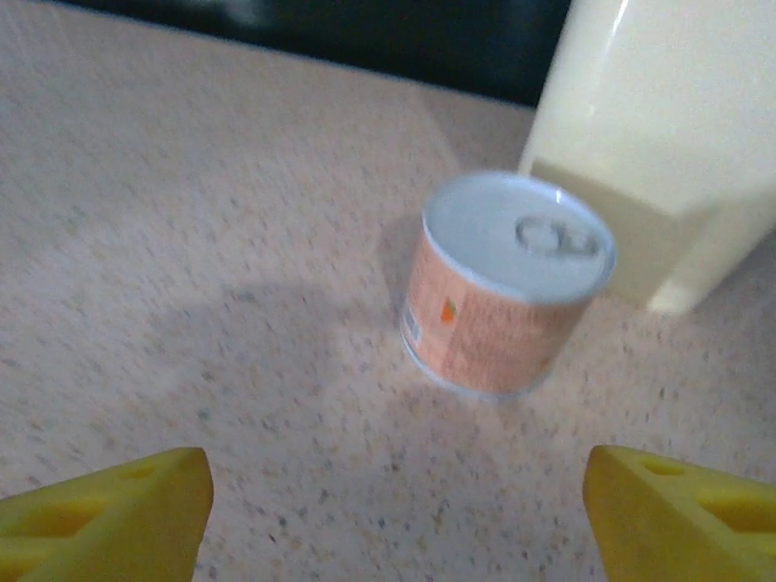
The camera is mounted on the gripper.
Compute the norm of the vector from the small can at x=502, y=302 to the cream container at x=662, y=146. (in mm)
109
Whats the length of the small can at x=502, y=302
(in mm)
96
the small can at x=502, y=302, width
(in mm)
67
